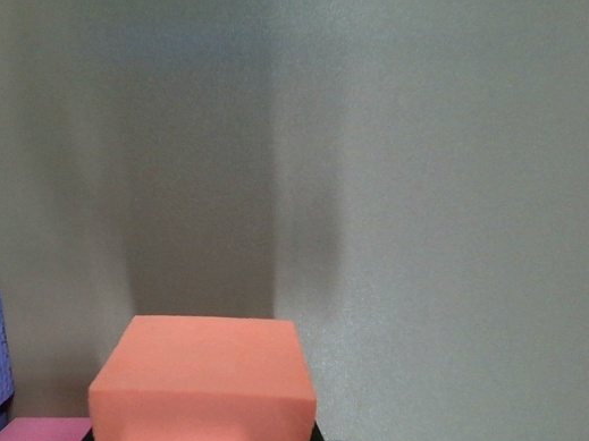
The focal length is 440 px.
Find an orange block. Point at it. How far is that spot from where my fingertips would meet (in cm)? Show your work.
Where the fingertips would meet: pixel (208, 414), depth ≈ 16.4 cm
Orange block: pixel (203, 400), depth ≈ 11.5 cm
Ahead = object depth − fingertip depth = 11.5 − 16.4 = -4.9 cm
Right of the fingertips ≈ 0.2 cm
Down from the fingertips ≈ -2.1 cm
Distance = √(ahead² + right² + down²) = √((-4.9)² + 0.2² + (-2.1)²) = 5.3 cm
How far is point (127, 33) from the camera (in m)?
0.198
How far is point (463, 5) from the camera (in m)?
0.185
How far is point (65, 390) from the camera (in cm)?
22.7
